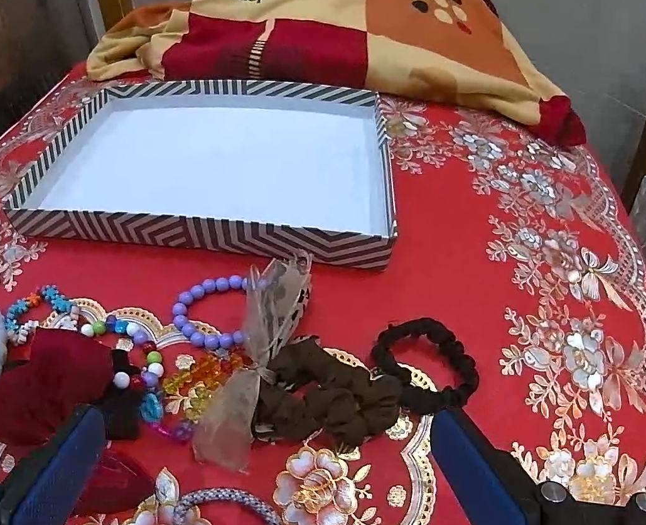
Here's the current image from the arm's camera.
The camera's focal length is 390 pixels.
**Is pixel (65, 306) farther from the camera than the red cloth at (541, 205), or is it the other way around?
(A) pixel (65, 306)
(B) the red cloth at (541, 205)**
B

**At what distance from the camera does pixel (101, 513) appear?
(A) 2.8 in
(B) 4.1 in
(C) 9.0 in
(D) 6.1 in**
D

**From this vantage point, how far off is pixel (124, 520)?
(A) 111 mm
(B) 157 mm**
B

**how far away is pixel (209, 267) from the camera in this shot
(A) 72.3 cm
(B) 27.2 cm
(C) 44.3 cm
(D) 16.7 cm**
B

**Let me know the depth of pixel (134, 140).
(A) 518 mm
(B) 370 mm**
B

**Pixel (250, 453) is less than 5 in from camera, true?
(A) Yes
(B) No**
B

